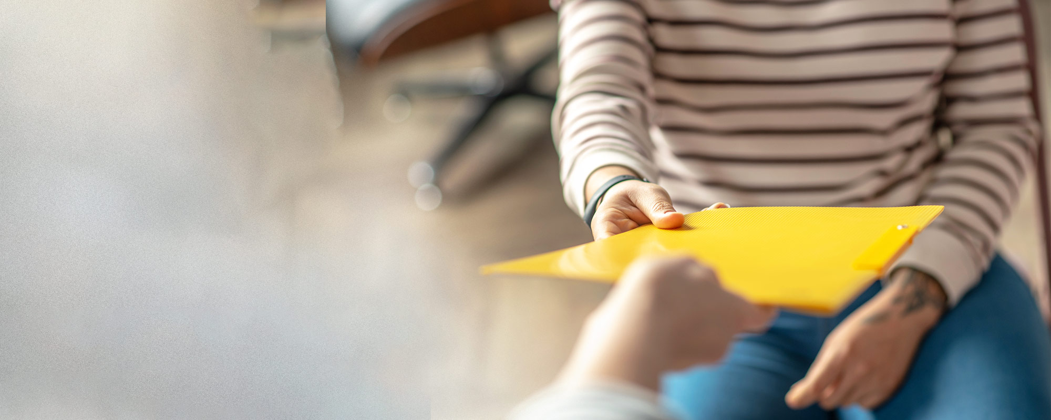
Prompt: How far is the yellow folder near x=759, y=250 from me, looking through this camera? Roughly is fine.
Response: From the viewpoint of this photo, the yellow folder near x=759, y=250 is 0.60 meters away.

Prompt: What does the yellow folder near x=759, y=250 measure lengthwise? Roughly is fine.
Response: At its longest, the yellow folder near x=759, y=250 measures roughly 0.31 meters.

